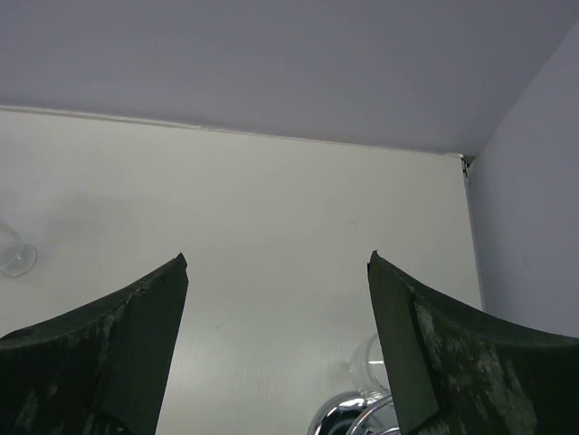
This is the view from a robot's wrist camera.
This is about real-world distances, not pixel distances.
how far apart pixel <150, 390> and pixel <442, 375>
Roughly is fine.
86 millimetres or so.
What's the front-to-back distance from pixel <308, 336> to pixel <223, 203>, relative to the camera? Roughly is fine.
Pixel <223, 203> is farther by 111 millimetres.
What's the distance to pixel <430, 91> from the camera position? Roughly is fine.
Close to 589 millimetres.
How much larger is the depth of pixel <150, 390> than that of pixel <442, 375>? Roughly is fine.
32 millimetres more distance.
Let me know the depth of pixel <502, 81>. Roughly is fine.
About 557 millimetres.
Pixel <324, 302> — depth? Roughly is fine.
Close to 554 millimetres.
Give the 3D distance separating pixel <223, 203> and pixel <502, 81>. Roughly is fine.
Straight line: 502 millimetres.
